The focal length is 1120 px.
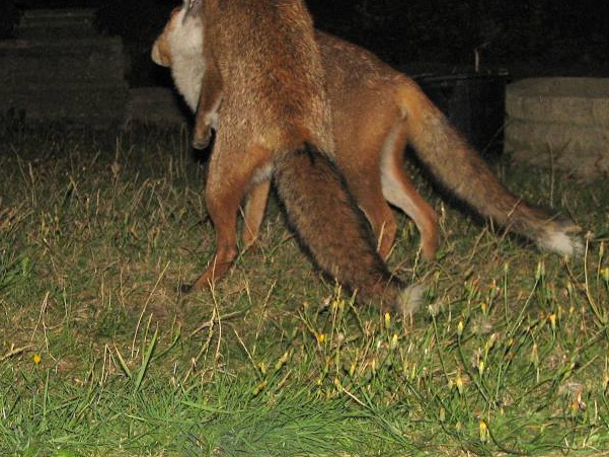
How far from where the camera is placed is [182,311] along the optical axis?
486cm

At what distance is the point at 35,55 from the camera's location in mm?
12068

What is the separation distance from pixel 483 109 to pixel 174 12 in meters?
3.64

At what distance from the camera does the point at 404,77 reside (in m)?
5.37

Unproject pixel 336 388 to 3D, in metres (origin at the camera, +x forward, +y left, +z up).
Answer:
(3.60, -0.10, -0.51)

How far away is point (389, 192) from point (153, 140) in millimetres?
4365

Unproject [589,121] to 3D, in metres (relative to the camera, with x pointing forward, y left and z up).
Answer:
(8.03, -2.05, 0.77)

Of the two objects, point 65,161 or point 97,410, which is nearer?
point 97,410

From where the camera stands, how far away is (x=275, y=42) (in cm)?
480

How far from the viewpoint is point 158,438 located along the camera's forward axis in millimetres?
3380

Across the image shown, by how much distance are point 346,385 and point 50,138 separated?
6.75m

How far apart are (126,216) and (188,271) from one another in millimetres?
552

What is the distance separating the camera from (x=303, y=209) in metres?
4.32

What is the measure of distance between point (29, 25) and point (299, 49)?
1205 cm

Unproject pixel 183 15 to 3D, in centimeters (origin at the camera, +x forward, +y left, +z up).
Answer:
(543, 58, 103)

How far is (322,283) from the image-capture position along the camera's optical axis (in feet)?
16.8

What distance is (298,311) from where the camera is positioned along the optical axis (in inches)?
176

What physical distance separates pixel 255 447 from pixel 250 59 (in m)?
1.99

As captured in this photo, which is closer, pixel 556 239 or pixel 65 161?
pixel 556 239

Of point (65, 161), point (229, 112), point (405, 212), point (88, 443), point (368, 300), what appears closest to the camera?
point (88, 443)

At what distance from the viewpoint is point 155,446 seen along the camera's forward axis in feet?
11.0

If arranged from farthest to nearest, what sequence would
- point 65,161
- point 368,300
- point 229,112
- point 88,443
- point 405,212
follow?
point 65,161 > point 405,212 > point 229,112 > point 368,300 > point 88,443

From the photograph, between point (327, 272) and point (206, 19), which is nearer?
point (327, 272)
